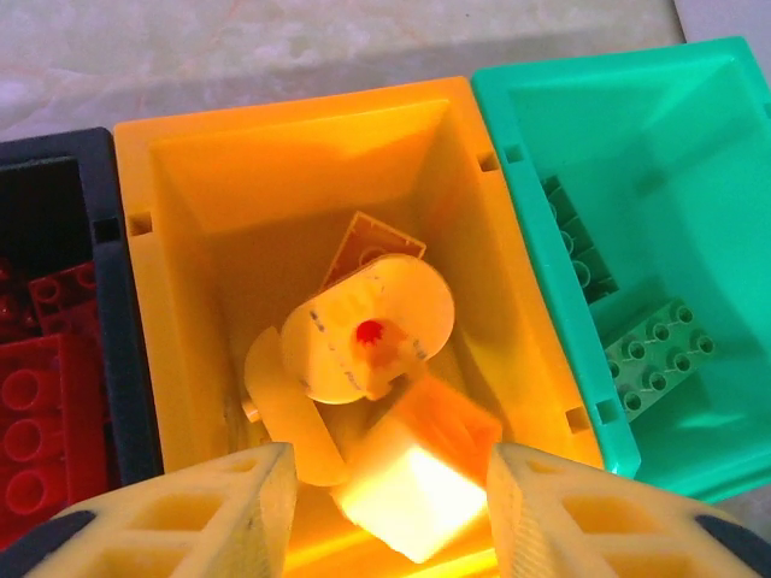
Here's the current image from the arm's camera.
To be at the green bin @ (674, 158), must the blurred orange brick @ (417, 476) go farther from the camera or closer to it?
A. farther
B. closer
Answer: A
The blurred orange brick @ (417, 476) stays where it is. Does the orange bin @ (289, 114) need to be moved left or right to reach it?
A. right
B. left
Answer: A
Which way, up or down in the image, would the black bin @ (48, 192) have to slide to end up at the blurred orange brick @ (417, 476)?
A. down
B. up
Answer: A
Within the camera frame, is the blurred orange brick @ (417, 476) situated up or down from the orange bin @ (289, 114)?
A. up
B. down
Answer: B
In the camera view, which horizontal direction from the green bin @ (674, 158) is the gripper in?
A. right
B. left
Answer: B
The green bin @ (674, 158) is the goal; which way does the black bin @ (48, 192) move relative to the camera: farther or closer?
A. farther
B. closer
Answer: A
Would the black bin @ (48, 192) have to shift to the right or to the left to be centred horizontally in the shot?
A. left
B. right
Answer: B
Is advancing the gripper 20 cm too little to take its fingertips up to the orange bin @ (289, 114)?
A. No
B. Yes
Answer: A
